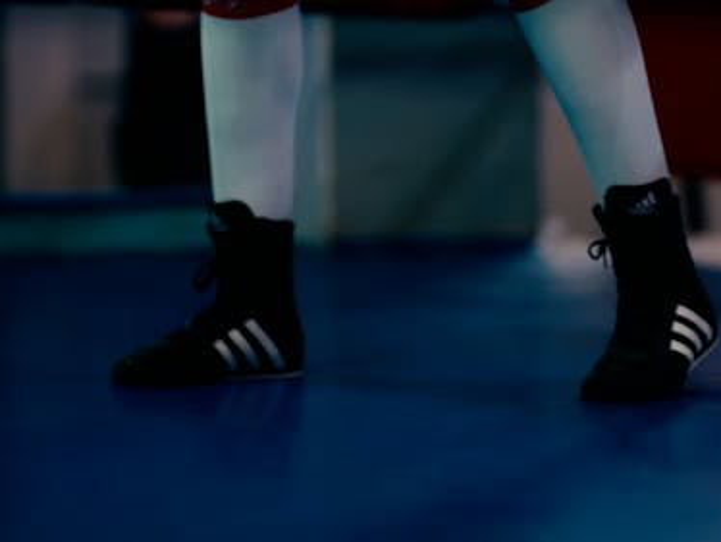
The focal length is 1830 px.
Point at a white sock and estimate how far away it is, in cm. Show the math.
Pixel: (253, 108)
Endpoints: (251, 20), (257, 215)
Size in the image = sqrt((257 - 251)**2 + (215 - 20)**2) = 195 px
Physical size ~ 26.0 cm
Depth = focal length * physical size / size in the image = 1830 * 26.0 / 195 = 244.0 cm
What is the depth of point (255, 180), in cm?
244.4
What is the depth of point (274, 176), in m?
2.46
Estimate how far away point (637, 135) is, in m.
2.31
